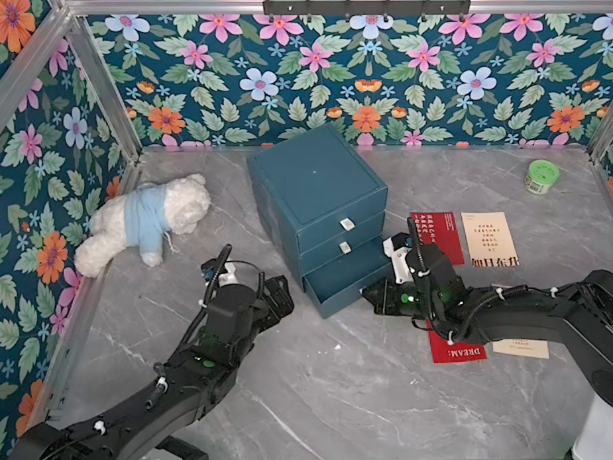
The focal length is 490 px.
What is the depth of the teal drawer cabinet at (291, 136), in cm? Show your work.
Endpoints: (254, 148), (328, 124)
Real span ≈ 15.0 cm
Span in the image = √((328 - 254)² + (148 - 124)²) = 78 px
Distance from the camera = focal length × real span / span in the image = 490 × 15.0 / 78 = 94.2 cm
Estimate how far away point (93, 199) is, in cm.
109.8
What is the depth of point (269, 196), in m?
0.86
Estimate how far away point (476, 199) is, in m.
1.14
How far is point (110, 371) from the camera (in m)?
0.87
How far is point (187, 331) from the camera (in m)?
0.70
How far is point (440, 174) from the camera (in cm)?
117.6
